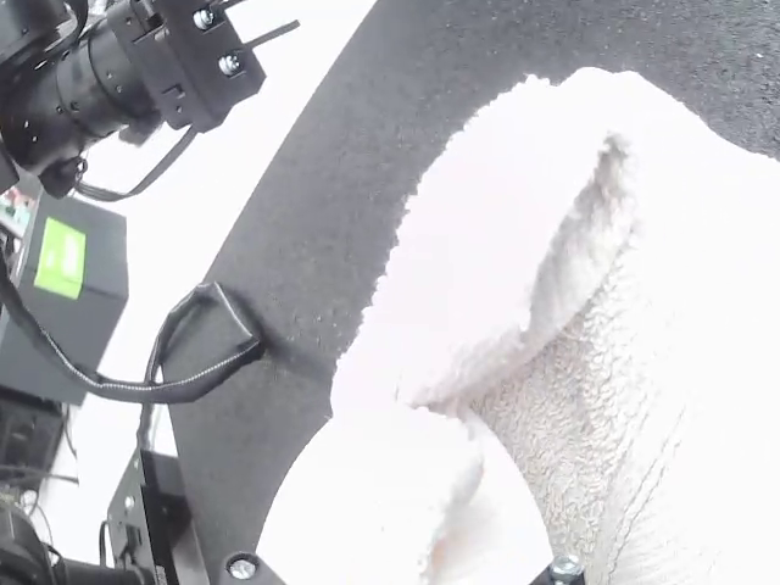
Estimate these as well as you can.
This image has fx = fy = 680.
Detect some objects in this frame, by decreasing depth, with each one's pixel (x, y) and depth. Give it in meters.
black box: [32, 428]; 0.868 m
black box: [71, 273]; 0.739 m

